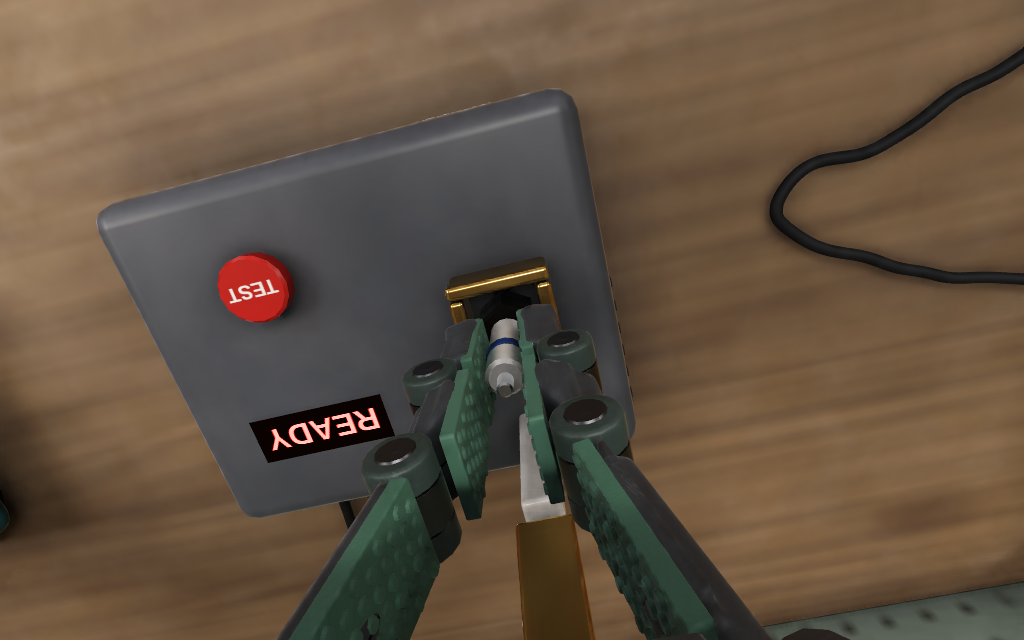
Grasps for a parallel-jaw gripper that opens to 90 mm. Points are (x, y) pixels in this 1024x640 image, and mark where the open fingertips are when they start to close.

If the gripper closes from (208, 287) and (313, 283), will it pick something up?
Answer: Yes

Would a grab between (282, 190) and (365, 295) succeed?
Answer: No

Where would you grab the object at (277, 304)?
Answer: [[219, 230], [299, 334]]

